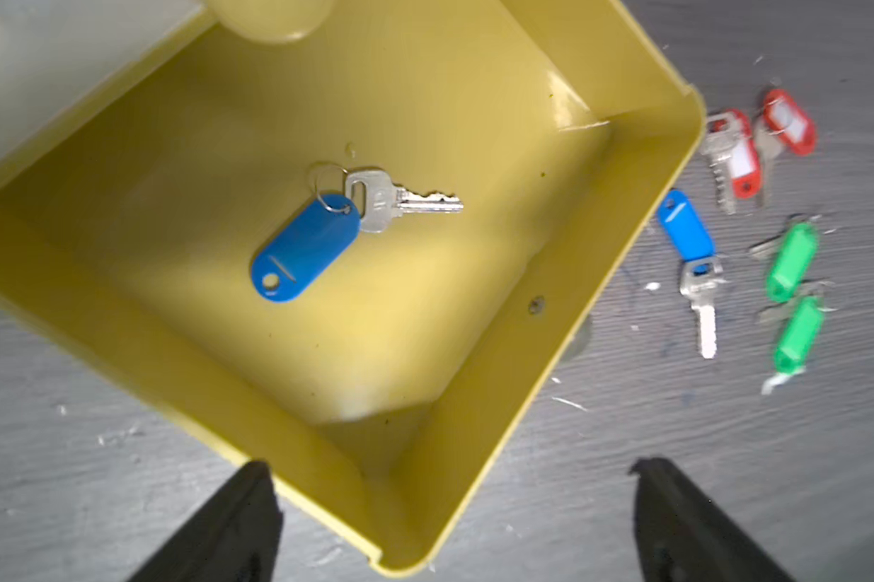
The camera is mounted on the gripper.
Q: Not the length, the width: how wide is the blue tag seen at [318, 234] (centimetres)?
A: about 2.2 cm
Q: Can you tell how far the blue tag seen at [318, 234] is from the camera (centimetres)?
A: about 19.0 cm
